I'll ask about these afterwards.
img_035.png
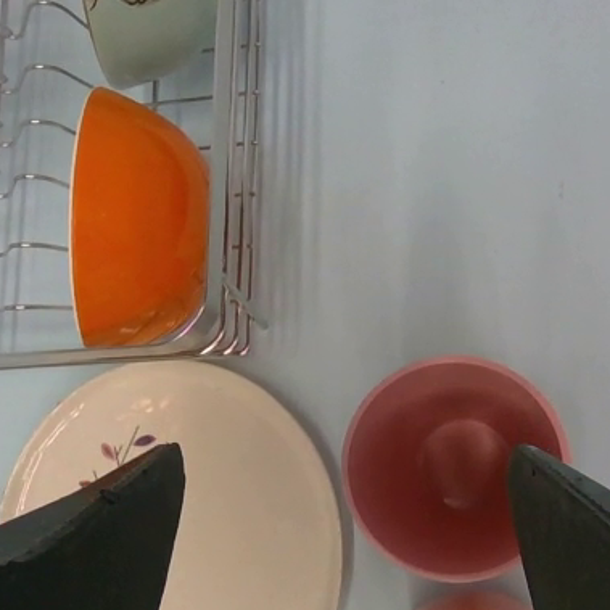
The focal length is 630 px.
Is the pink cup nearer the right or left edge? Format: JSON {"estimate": "right"}
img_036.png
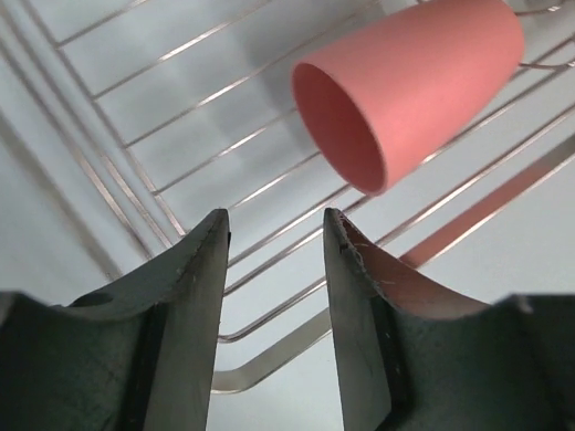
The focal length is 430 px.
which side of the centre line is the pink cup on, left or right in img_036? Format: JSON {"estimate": "right"}
